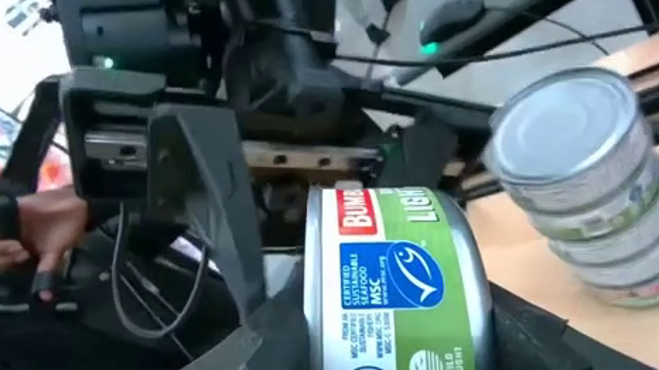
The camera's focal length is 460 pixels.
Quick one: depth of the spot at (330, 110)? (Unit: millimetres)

Approximately 202 millimetres.

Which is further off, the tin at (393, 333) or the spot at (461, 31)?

The spot at (461, 31).

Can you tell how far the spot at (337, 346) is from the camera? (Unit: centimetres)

Approximately 7.8 centimetres.

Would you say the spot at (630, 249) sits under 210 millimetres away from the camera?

No.

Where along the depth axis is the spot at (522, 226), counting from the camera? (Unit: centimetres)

Approximately 43.1 centimetres.

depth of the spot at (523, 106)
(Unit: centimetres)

Approximately 27.0 centimetres.

